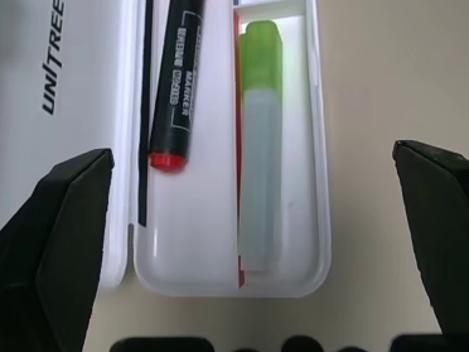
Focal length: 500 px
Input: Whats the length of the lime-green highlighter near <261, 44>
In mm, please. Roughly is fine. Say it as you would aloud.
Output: one hundred eleven millimetres
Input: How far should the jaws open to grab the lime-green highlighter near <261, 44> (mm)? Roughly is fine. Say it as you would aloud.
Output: eighteen millimetres
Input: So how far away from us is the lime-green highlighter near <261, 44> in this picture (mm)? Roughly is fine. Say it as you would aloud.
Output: two hundred twenty-four millimetres
